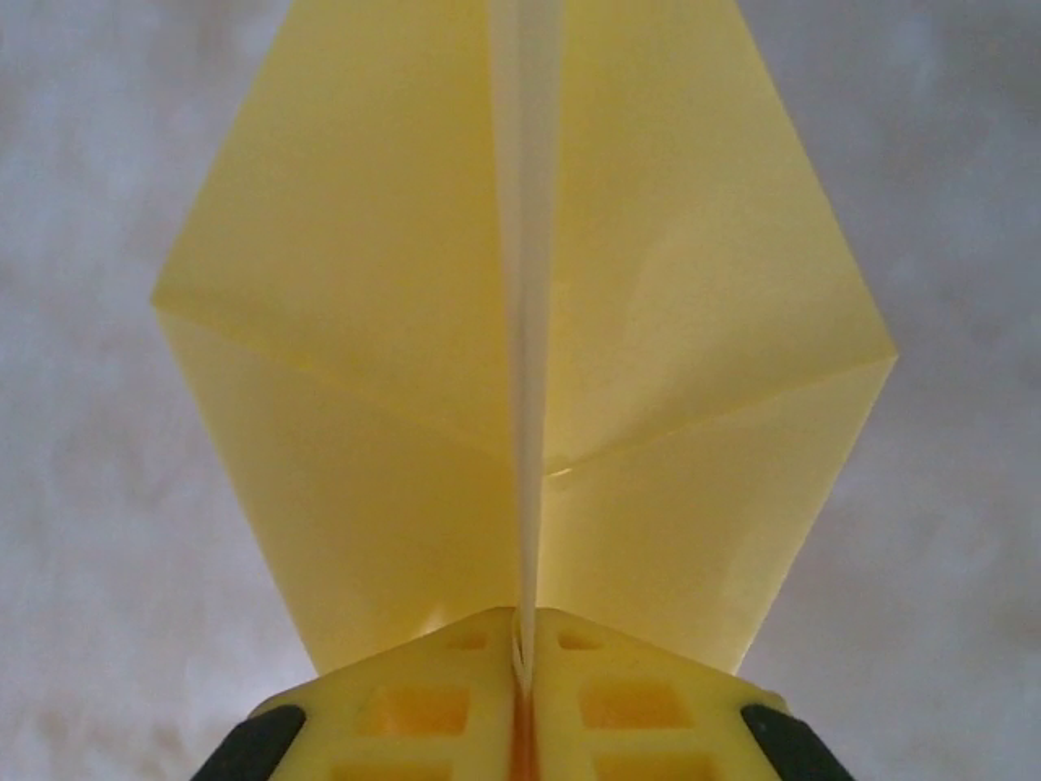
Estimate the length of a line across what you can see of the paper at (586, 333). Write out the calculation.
Actual size ≈ 18.6 cm
Edges: (170, 337), (885, 331)
Apparent size = √((885 - 170)² + (337 - 331)²) = 715 px
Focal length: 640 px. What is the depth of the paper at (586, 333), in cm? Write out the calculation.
Distance from the camera = focal length · actual size / apparent size = 640 · 18.6 / 715 = 16.6 cm
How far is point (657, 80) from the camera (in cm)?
15.6
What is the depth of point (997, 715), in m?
0.151
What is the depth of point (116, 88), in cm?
17.5
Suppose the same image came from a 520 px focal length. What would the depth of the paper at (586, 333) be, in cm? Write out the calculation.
Distance from the camera = focal length · actual size / apparent size = 520 · 18.6 / 715 = 13.5 cm
